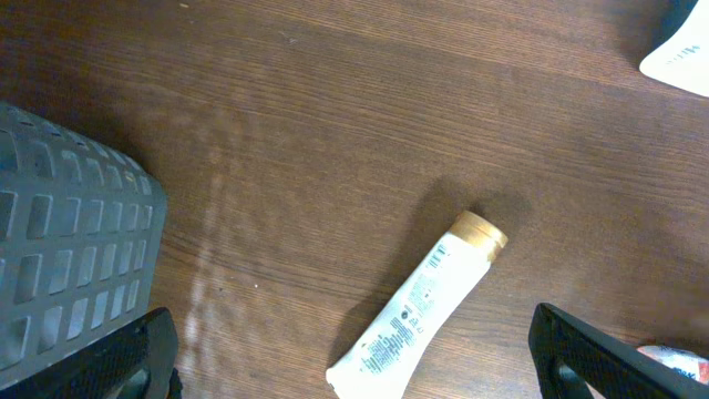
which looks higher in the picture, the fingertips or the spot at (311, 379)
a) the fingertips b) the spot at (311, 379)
a

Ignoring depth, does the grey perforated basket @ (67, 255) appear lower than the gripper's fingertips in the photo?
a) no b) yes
a

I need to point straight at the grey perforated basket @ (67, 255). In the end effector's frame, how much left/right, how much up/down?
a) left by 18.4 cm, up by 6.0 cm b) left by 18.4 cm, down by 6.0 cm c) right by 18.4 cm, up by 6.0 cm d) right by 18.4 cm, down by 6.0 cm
b

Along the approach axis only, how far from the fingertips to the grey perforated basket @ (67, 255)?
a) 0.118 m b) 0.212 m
a

